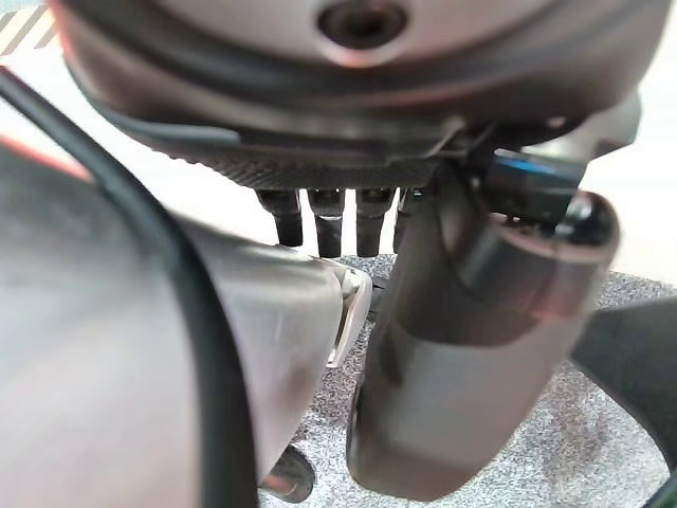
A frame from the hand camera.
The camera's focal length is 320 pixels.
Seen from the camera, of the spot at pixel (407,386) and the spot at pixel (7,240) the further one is the spot at pixel (407,386).
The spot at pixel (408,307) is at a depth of 0.07 m.
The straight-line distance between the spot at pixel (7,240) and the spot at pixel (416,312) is 0.07 m.
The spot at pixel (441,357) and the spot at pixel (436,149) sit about 0.04 m from each other.
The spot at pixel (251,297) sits 0.07 m from the camera.
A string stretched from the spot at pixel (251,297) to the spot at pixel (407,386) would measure 0.04 m.
